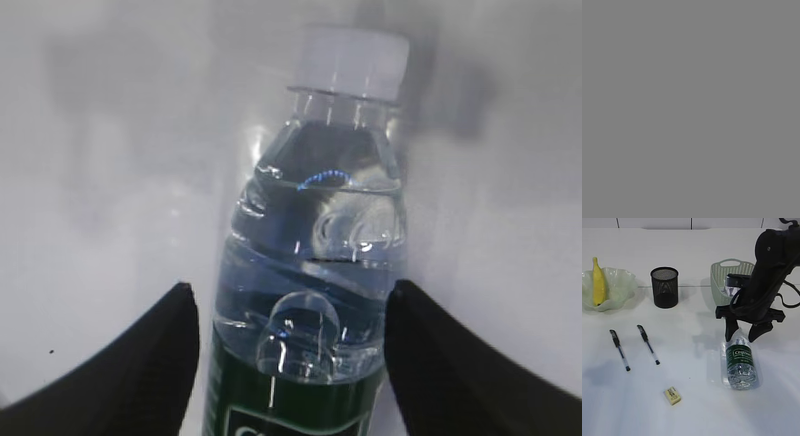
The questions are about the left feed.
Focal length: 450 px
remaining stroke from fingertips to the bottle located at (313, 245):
0.7 centimetres
